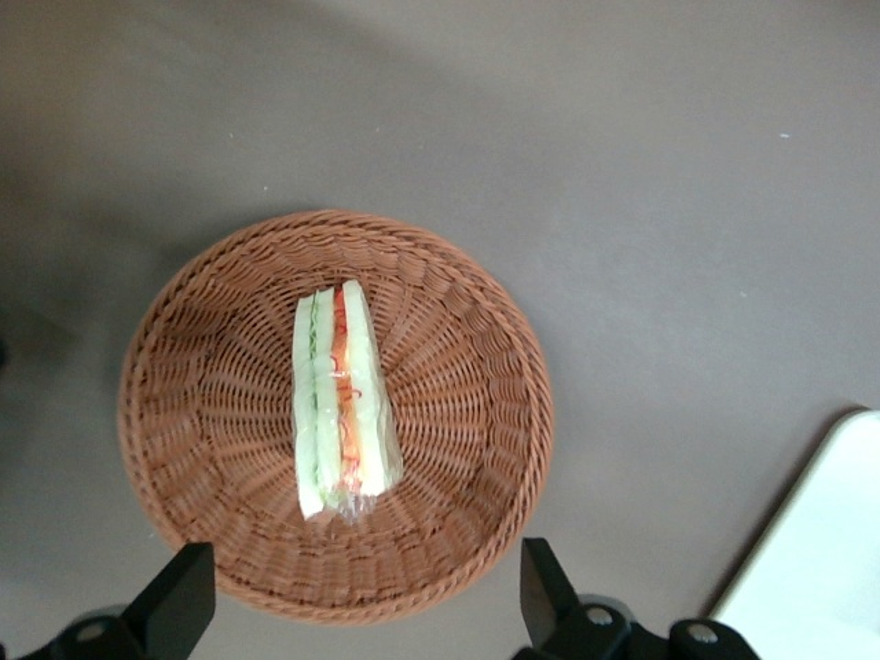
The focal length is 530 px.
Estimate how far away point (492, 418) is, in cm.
40.5
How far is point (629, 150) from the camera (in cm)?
39.2
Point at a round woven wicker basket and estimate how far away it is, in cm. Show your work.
Position in the image: (206, 371)
Endpoints: (178, 274), (496, 557)
Apparent size = √((496 − 178)² + (557 − 274)²) = 426 px
Physical size ≈ 28.7 cm
Depth = focal length × physical size ÷ apparent size = 530 × 28.7 ÷ 426 = 35.7 cm
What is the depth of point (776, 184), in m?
0.401
